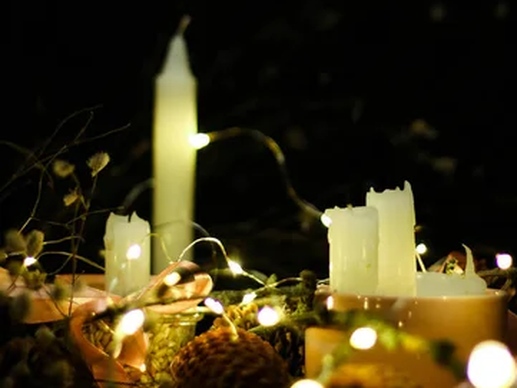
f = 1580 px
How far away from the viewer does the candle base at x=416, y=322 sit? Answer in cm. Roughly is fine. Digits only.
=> 62
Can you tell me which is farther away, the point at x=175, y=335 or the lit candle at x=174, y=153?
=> lit candle at x=174, y=153
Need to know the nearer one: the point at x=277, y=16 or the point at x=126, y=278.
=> point at x=126, y=278
